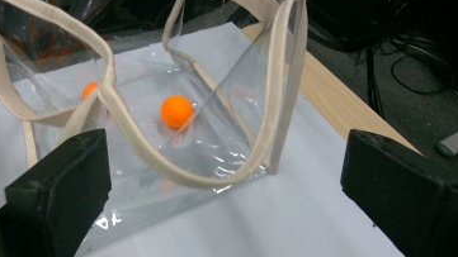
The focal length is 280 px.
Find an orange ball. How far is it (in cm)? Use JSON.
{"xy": [178, 109], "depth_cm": 32.9}
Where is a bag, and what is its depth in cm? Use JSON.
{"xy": [211, 48], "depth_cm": 44.7}
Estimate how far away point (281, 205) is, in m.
0.298
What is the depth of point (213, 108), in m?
0.375
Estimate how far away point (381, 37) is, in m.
1.468
